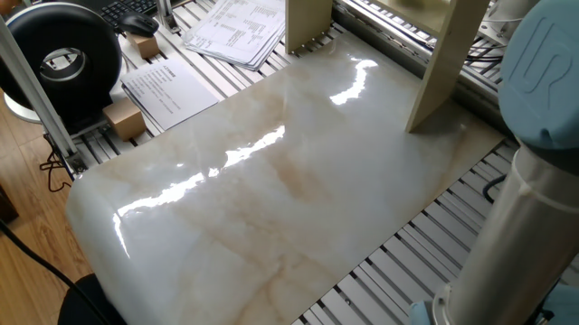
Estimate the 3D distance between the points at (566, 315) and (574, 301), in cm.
2.9
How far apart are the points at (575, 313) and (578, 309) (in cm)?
0.9
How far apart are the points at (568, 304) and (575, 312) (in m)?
0.012
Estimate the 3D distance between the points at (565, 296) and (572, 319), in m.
0.030
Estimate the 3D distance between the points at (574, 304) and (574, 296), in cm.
1.2
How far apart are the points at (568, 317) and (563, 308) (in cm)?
1.2
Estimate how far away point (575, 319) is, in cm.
53.4
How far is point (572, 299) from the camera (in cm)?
55.1
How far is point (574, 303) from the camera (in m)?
0.547
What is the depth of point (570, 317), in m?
0.534
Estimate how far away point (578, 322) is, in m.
0.531
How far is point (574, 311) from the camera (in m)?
0.541
